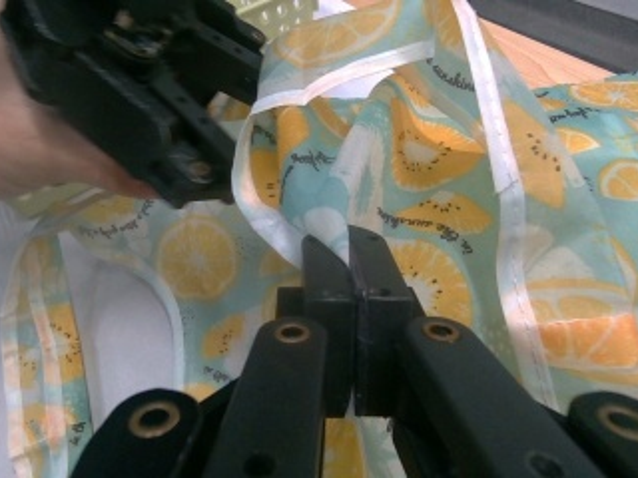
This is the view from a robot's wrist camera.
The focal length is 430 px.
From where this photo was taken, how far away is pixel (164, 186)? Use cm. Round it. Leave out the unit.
13
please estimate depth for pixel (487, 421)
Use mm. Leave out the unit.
55
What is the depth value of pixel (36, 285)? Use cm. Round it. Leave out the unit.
25
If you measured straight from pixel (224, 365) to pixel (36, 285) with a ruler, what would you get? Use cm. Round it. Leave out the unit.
13
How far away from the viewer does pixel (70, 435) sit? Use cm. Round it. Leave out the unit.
21
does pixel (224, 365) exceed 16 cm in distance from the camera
yes
